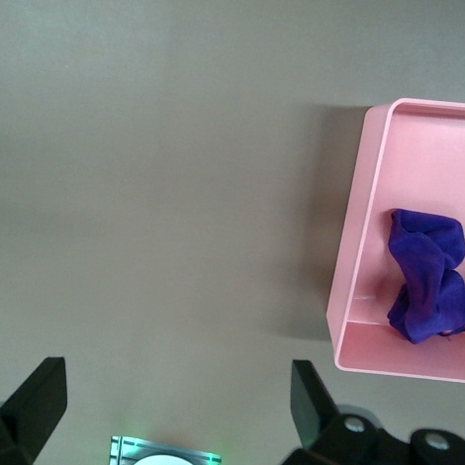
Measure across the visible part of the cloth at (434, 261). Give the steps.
True span ~ 15.2 cm
Endpoints: (434, 215), (434, 334)
Apparent span = 334 - 215 = 119 px
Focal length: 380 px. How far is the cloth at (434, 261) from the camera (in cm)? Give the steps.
Distance from the camera = focal length * true span / apparent span = 380 * 15.2 / 119 = 48.5 cm
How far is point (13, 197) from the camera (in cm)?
53.6
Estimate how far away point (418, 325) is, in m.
0.48
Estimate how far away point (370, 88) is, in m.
0.46
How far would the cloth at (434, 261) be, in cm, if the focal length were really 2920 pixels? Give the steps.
Distance from the camera = focal length * true span / apparent span = 2920 * 15.2 / 119 = 373.0 cm
